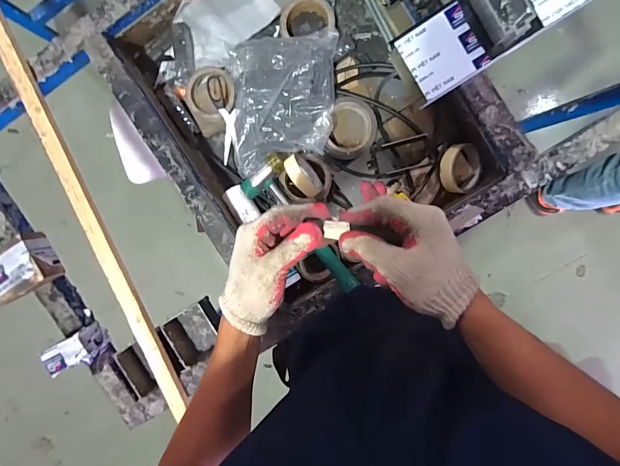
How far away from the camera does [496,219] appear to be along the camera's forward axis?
1381 mm

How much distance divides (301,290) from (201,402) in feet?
1.17

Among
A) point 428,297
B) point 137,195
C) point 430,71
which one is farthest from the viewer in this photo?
point 137,195

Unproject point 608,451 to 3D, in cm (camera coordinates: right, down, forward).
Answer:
(24.7, 18.1, 30.1)

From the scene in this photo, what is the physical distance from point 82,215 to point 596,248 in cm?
165.6

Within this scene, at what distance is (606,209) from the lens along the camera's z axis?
1309mm

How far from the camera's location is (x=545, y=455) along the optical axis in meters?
0.24

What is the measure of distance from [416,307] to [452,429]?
0.354 feet

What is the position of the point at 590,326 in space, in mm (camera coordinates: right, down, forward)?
(1097, 367, 1417)

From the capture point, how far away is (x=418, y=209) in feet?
1.09

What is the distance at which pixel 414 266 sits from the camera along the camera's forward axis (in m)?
0.32

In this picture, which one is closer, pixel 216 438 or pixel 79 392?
pixel 216 438

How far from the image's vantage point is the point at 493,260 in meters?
1.42

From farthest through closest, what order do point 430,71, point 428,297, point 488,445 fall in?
1. point 430,71
2. point 428,297
3. point 488,445

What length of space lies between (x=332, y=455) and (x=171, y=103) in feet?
2.17

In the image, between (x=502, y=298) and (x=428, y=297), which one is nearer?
(x=428, y=297)

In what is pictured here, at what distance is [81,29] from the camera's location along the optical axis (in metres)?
0.61

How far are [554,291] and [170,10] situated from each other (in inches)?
63.57

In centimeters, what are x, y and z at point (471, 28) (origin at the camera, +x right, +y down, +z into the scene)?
(23.2, -29.4, 52.0)

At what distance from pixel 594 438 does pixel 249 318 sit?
323 millimetres

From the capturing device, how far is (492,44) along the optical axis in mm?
519

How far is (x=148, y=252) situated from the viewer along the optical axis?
137.2 centimetres

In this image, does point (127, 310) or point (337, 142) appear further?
point (337, 142)
